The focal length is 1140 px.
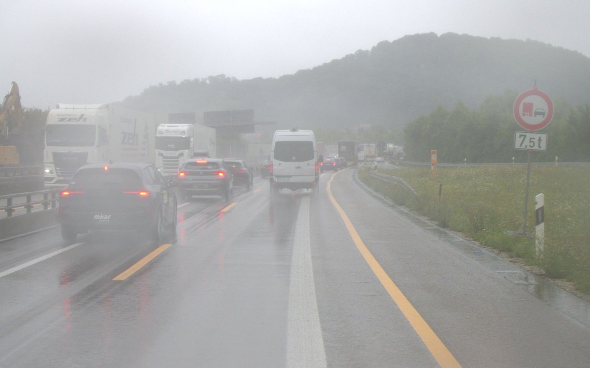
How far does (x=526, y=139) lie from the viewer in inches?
802

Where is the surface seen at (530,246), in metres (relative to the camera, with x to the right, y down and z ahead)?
(3.81, 1.01, 18.44)

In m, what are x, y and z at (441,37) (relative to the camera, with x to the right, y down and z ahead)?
(2.64, -2.63, 20.47)

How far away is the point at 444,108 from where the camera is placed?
20.7 metres

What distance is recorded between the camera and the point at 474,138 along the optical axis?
20.6 m

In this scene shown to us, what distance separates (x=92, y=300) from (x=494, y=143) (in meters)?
7.65

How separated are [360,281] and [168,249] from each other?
378cm

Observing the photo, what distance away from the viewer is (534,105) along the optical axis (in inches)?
799

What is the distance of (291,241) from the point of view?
44.2 meters

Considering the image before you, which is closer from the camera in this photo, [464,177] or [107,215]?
[107,215]

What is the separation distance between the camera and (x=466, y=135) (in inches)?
812

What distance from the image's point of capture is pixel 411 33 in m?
20.5

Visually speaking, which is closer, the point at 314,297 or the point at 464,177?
the point at 314,297

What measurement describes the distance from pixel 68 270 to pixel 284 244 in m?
25.2

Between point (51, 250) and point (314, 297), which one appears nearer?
point (314, 297)

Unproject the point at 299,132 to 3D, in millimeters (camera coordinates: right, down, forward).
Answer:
(192, -1992, 44336)

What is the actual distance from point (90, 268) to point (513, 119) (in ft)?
26.0

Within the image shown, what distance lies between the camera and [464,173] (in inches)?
811

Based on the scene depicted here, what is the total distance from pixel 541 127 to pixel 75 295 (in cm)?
870

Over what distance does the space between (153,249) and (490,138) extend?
20.9ft

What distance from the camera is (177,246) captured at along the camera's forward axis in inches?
782

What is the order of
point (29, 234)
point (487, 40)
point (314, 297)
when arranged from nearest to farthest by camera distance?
1. point (314, 297)
2. point (29, 234)
3. point (487, 40)

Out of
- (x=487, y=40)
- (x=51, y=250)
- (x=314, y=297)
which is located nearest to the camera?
(x=314, y=297)
